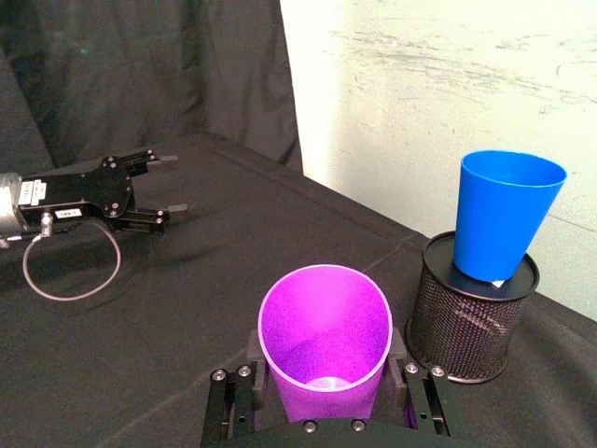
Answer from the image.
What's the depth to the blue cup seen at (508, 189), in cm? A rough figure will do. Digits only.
22
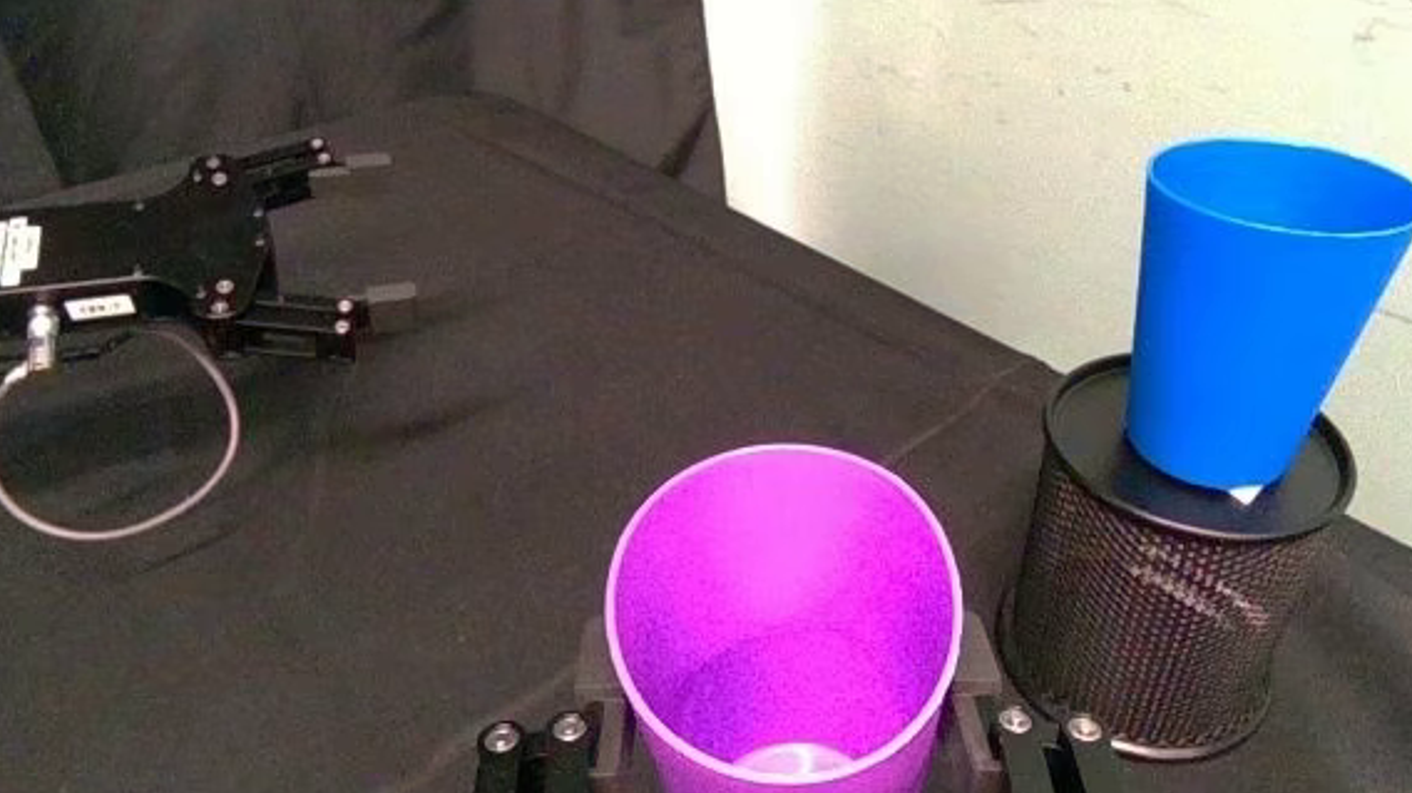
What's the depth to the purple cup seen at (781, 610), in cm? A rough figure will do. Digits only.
18
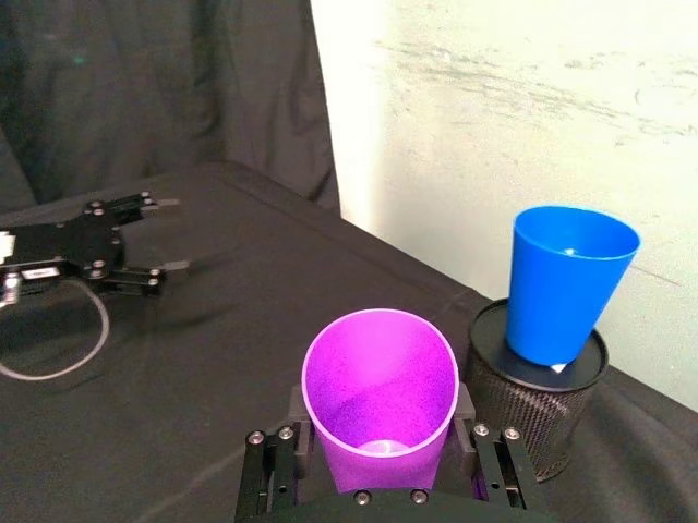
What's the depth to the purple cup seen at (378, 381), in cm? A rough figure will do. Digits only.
18
